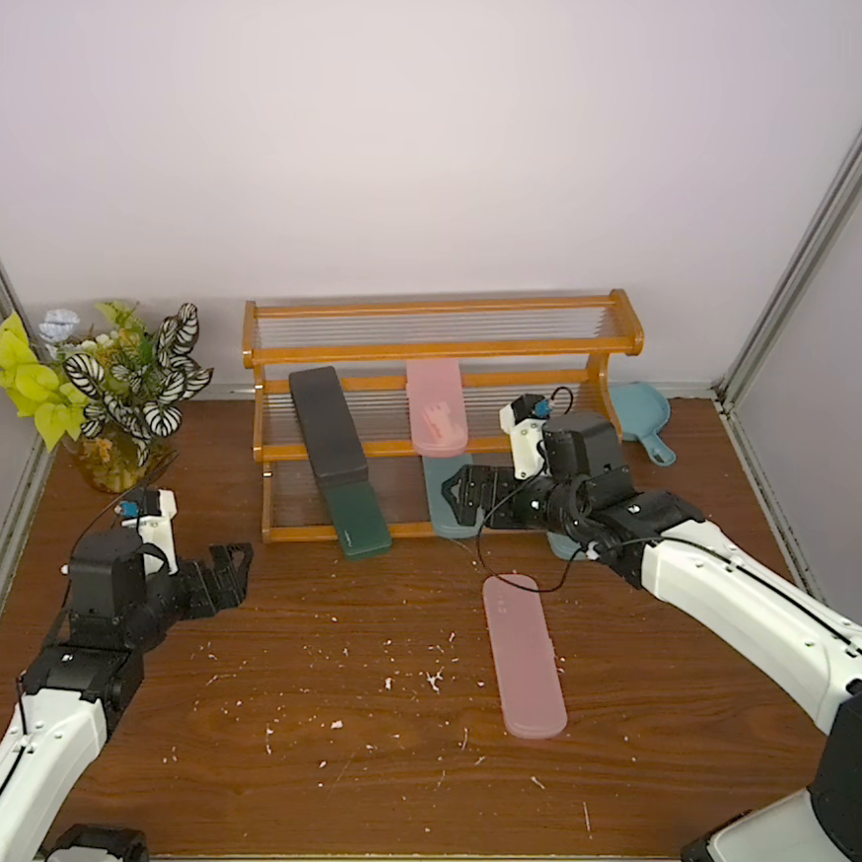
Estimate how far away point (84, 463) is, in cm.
107.0
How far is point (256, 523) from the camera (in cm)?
102.3
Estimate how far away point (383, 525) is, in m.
1.02
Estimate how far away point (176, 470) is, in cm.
114.0
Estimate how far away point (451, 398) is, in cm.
98.7
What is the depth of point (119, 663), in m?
0.61
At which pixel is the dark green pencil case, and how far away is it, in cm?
(361, 525), 103.0 cm
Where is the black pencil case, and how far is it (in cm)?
(337, 453), 94.2 cm
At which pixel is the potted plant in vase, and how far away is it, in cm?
(106, 394), 88.0 cm
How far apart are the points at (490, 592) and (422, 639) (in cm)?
11.6
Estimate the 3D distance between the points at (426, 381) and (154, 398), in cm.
37.3
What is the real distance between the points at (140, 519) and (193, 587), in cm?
8.9
